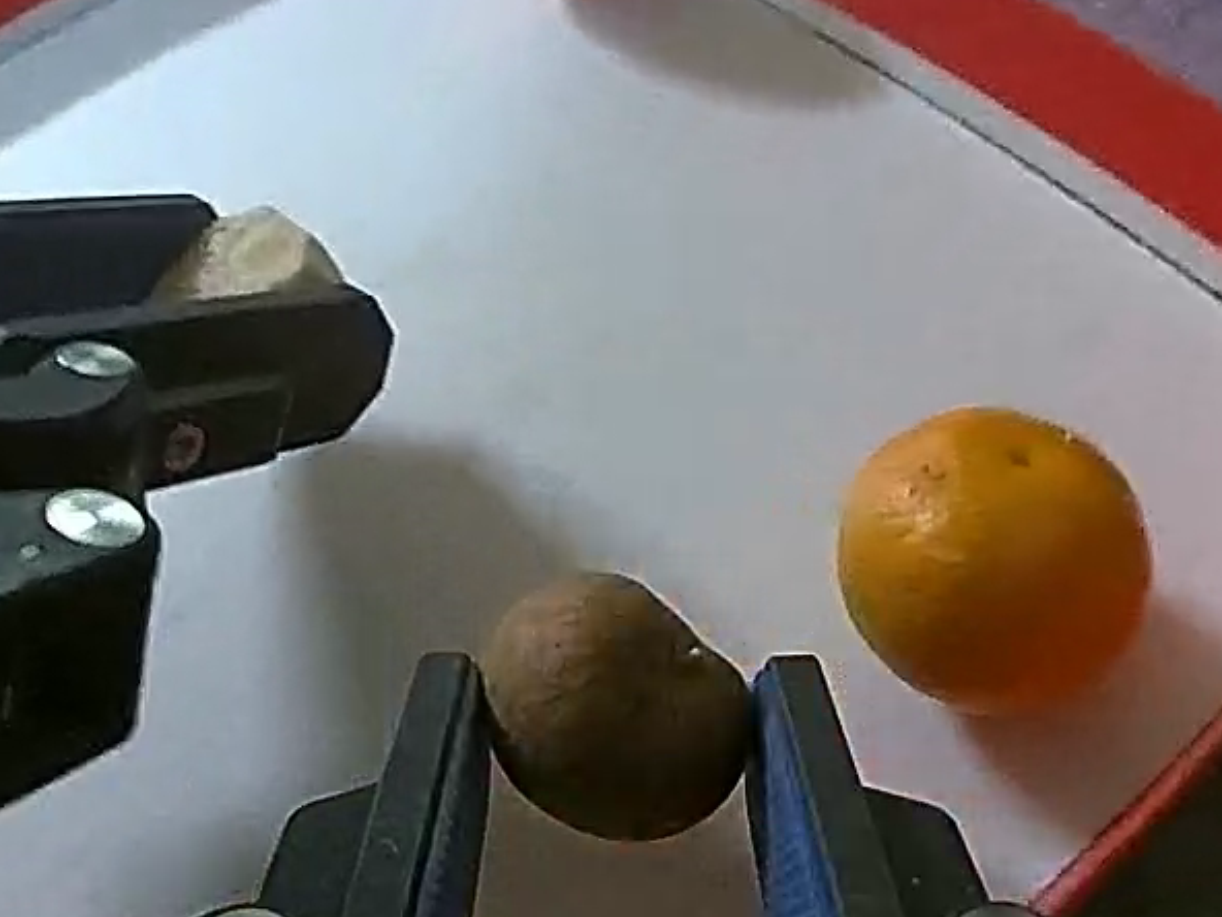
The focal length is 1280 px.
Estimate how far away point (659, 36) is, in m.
0.220
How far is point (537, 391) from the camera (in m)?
0.172
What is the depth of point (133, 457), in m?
0.104
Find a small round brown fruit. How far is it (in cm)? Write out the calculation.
Position in the image: (622, 719)
Endpoints: (502, 616), (713, 808)
Apparent size = sqrt((713 - 502)**2 + (808 - 616)**2) = 285 px
Real size ~ 2.6 cm
Distance from the camera = focal length * real size / apparent size = 1280 * 2.6 / 285 = 11.7 cm
